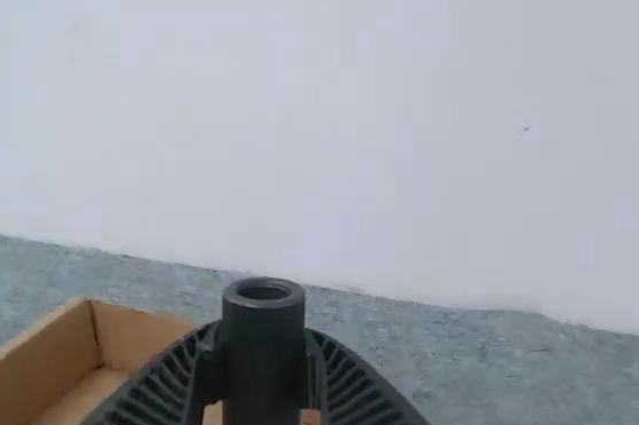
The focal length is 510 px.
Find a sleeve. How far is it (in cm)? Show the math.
Pixel: (263, 382)
Endpoints: (222, 364), (306, 364)
Apparent size = 306 − 222 = 84 px
Actual size ≈ 2.0 cm
Distance = focal length × actual size ÷ apparent size = 510 × 2.0 ÷ 84 = 12.1 cm
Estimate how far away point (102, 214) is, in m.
0.406
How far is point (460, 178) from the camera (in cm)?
35.9
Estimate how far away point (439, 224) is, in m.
0.376
